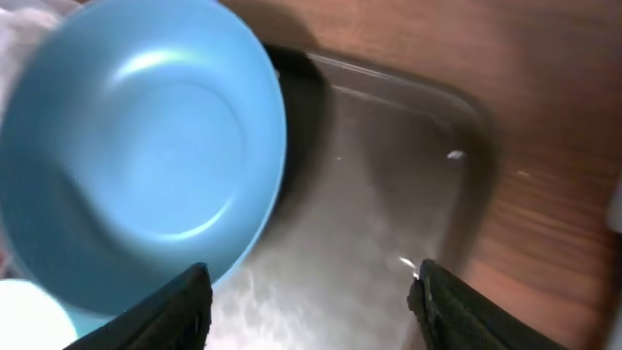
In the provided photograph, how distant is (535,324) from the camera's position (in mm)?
175

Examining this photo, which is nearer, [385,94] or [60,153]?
[385,94]

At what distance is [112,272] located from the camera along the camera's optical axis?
216 mm

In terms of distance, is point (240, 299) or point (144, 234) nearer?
point (240, 299)

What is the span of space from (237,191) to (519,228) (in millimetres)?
178

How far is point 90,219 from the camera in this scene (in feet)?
0.77

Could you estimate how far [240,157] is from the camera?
22.2 cm

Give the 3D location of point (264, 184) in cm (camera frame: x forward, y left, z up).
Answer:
(19.7, 2.7, -0.7)

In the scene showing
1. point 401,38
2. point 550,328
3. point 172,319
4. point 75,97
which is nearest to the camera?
point 172,319

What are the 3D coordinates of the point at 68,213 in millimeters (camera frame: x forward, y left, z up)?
(229, 176, -29)

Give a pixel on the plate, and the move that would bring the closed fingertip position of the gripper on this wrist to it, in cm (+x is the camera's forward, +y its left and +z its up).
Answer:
[136, 146], offset (14.6, 13.1, 5.6)

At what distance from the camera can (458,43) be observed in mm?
203

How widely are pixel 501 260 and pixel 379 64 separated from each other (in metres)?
0.14

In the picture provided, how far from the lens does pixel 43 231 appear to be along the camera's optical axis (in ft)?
0.70

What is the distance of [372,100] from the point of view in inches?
8.24

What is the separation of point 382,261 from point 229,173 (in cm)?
11.8

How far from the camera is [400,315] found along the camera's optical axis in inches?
7.44

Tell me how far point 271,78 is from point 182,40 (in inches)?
4.11
